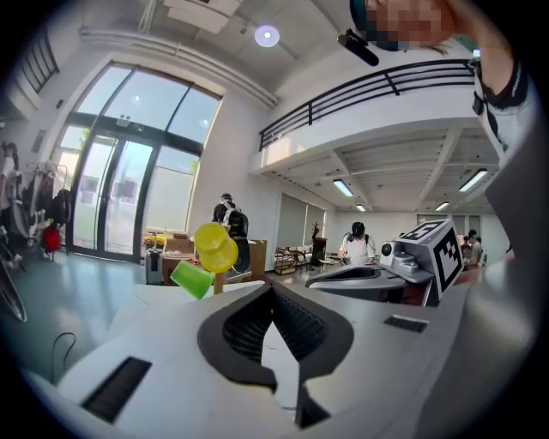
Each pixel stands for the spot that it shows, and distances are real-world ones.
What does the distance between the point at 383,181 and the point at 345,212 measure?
292.4 centimetres

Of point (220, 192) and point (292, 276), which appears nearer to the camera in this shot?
point (220, 192)

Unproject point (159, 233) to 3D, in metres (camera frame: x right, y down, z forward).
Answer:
(-1.702, 0.257, 1.597)

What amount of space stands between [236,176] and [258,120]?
6.414 feet

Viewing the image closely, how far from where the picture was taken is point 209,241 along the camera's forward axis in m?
0.166

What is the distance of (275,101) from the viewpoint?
3136 mm

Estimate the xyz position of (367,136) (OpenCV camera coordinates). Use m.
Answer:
(1.244, -1.037, 1.282)

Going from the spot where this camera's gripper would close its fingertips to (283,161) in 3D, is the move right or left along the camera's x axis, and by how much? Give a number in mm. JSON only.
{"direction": "right", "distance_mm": 227}

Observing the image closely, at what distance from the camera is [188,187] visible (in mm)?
2474

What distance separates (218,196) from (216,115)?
2.028 m

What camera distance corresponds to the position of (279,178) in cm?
376.8

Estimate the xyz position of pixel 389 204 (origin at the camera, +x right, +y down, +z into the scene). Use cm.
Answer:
(480.3, -50.5, 419.3)

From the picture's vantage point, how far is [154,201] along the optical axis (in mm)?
2040

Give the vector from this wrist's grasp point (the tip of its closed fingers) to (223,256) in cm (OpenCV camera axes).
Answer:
(-8.1, 0.8, 7.6)

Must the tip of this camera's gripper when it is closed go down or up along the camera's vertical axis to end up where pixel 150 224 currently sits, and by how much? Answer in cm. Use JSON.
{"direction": "down", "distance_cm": 9.2}

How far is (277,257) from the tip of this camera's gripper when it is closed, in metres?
4.030

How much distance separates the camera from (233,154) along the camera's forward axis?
2.882 m

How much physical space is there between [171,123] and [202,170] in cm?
138.5

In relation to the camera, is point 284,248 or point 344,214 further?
point 344,214

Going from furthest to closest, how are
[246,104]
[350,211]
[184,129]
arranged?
[350,211] > [246,104] > [184,129]

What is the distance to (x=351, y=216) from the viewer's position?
5331mm

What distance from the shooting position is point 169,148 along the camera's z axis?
2139 mm

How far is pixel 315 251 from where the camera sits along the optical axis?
15.184 feet

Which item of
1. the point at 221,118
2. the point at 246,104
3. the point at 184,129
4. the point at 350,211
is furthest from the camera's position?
the point at 350,211

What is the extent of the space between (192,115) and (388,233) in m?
7.530

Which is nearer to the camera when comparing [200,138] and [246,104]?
[200,138]

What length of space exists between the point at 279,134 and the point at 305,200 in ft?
8.712
